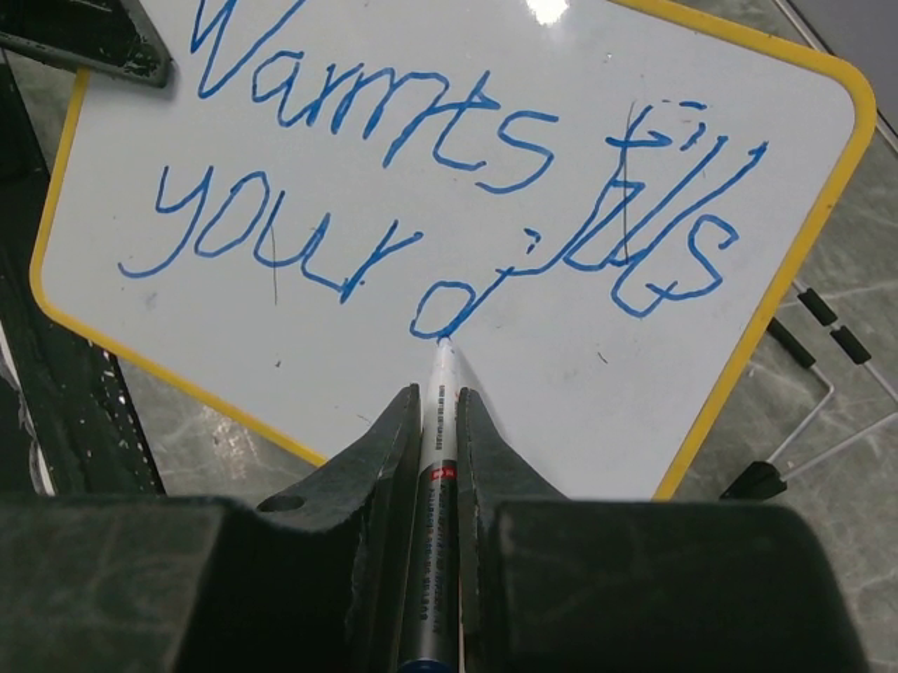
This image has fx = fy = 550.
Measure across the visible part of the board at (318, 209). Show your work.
Physical size ≈ 31.3 cm
Edge pixels: (54, 174), (794, 272)
Apparent size = √((794 − 54)² + (272 − 174)²) = 746 px
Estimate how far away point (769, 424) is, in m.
0.45
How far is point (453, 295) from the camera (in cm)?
21.7
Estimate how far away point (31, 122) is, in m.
0.47
